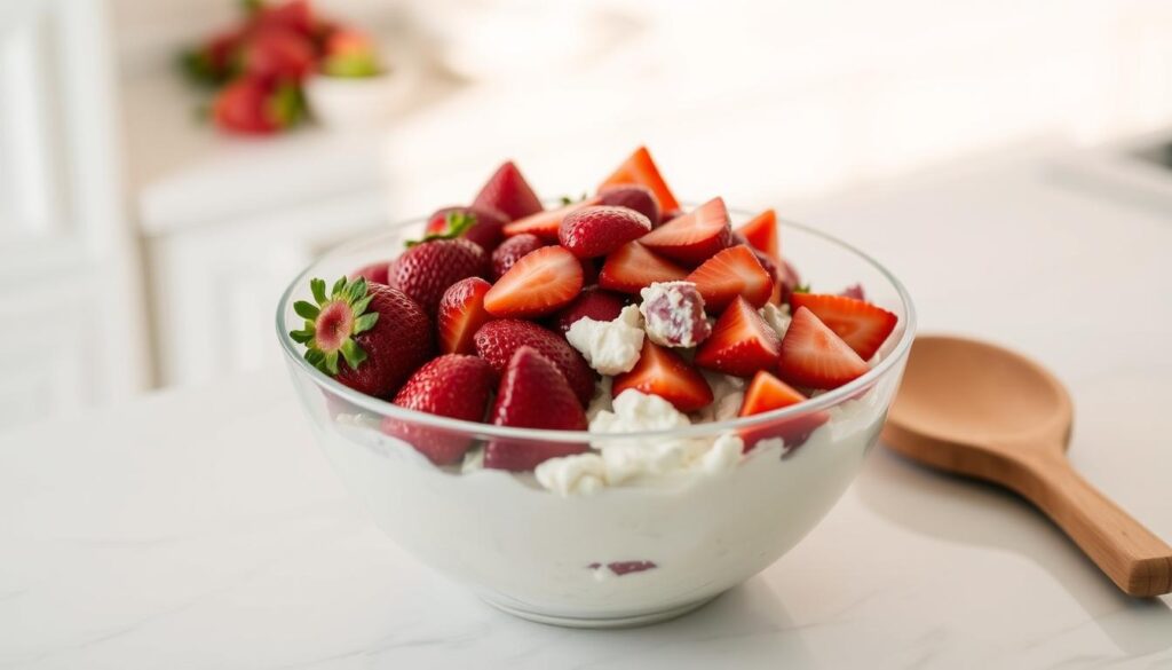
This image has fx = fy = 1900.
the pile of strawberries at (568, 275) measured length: 8.1 in
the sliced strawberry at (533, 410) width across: 1.5 in
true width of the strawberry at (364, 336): 1.4 in
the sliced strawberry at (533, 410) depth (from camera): 23.6 in
